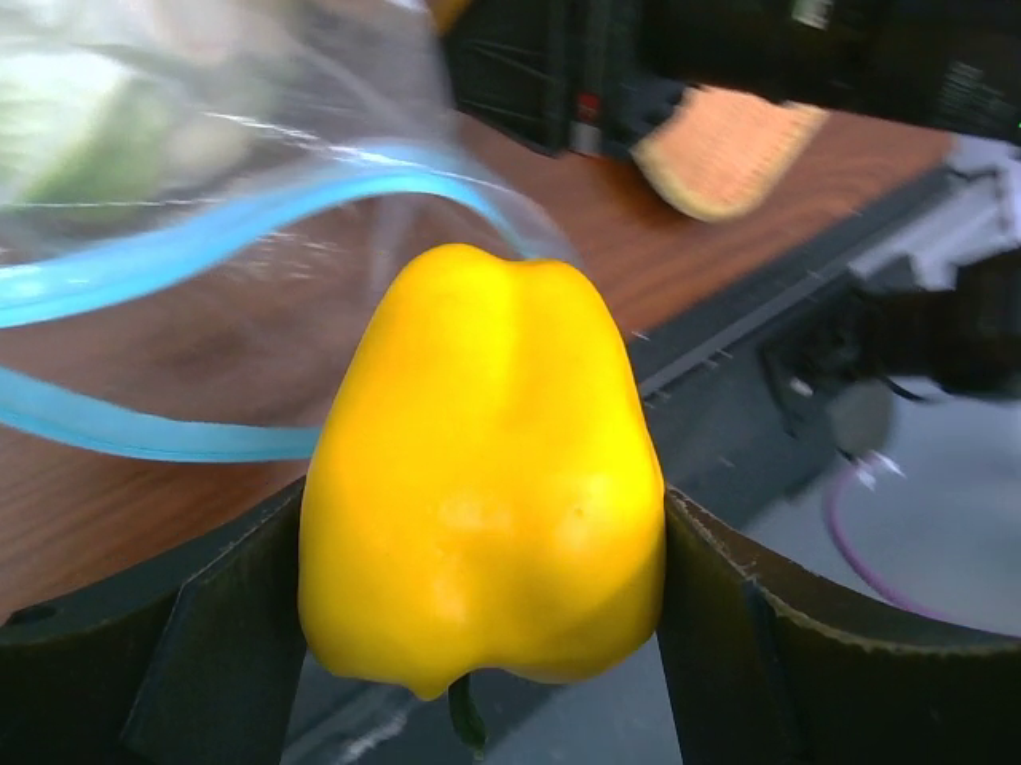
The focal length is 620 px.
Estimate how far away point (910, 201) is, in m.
0.516
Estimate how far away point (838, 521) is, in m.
0.465
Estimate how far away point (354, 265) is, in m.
0.267
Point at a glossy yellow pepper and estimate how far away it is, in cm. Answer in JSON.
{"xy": [480, 477], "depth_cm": 9.9}
